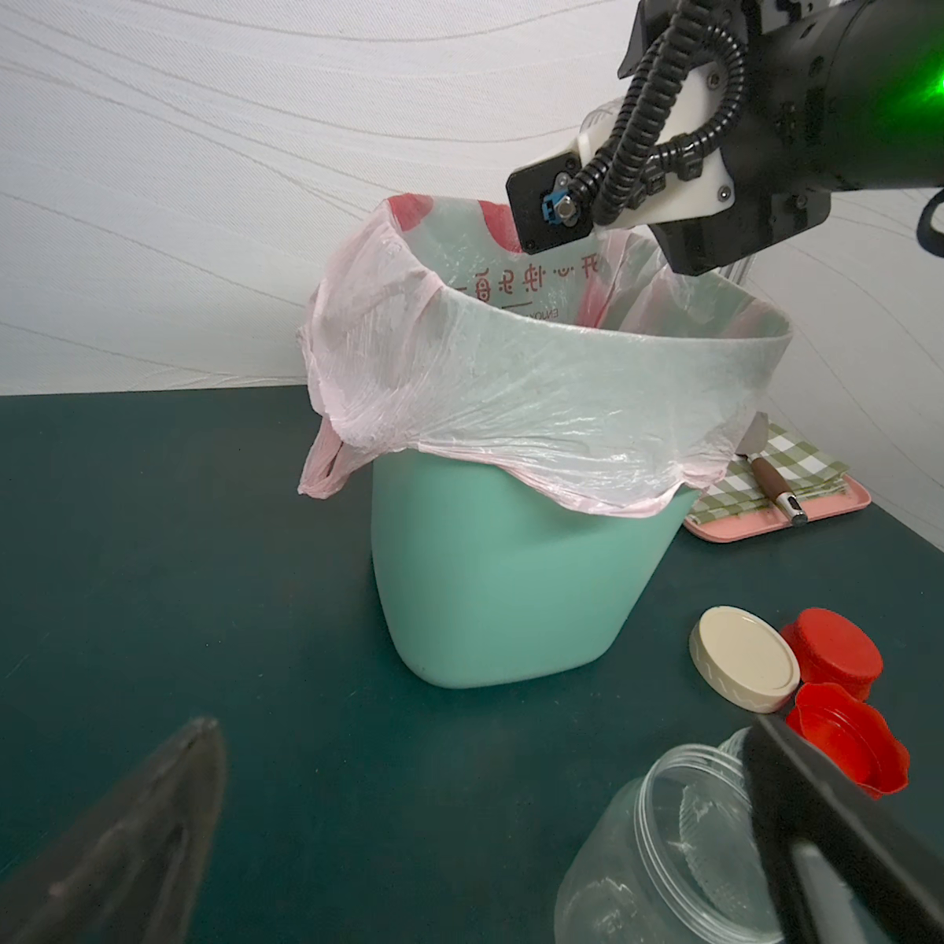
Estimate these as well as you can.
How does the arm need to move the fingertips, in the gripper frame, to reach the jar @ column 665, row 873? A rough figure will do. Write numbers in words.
right: seven centimetres, down: thirteen centimetres, forward: five centimetres
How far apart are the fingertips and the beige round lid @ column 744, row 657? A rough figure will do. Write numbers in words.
thirty-nine centimetres
